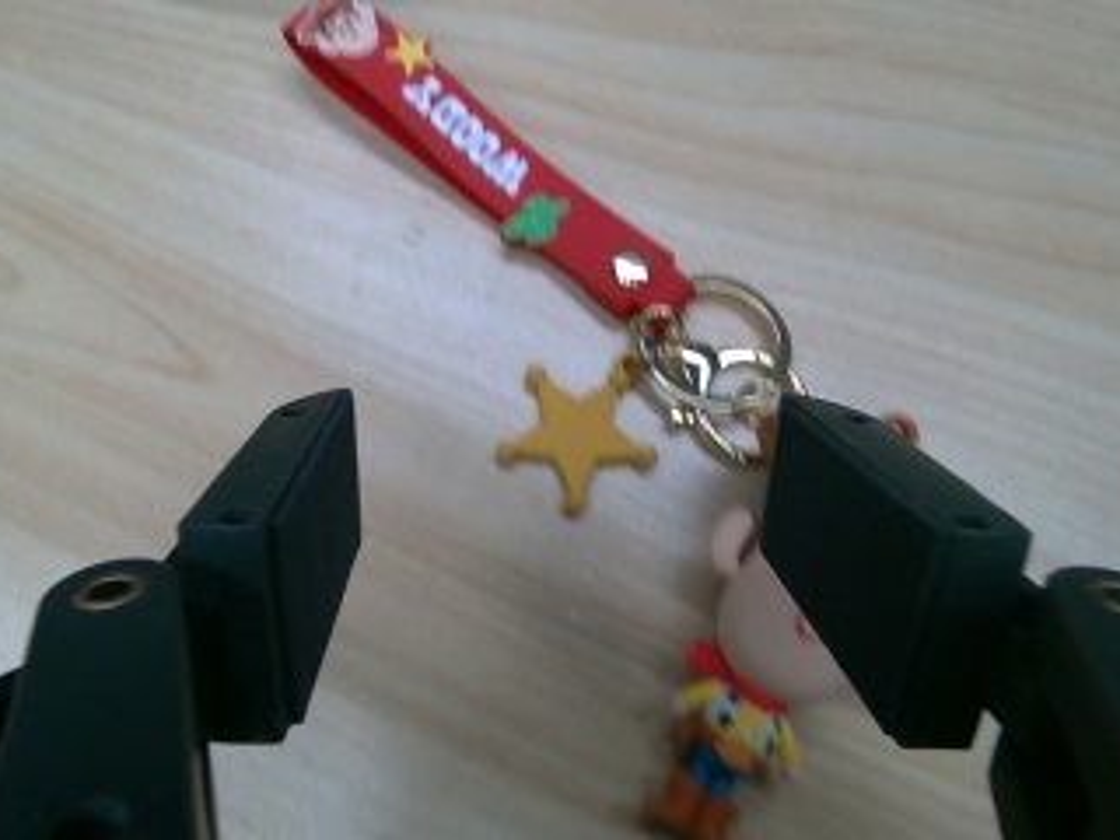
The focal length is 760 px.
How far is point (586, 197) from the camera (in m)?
0.159
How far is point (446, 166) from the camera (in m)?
0.161
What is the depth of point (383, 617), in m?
0.138
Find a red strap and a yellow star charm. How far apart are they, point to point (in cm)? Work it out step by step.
Red strap: pixel (495, 166), depth ≈ 16.1 cm
Yellow star charm: pixel (582, 435), depth ≈ 14.7 cm
Offset across the image ≈ 5.9 cm
Depth offset = 16.1 − 14.7 = 1.4 cm
Straight-line distance = √(offset across the image² + depth offset²) = √(5.9² + 1.4²) = 6.1 cm
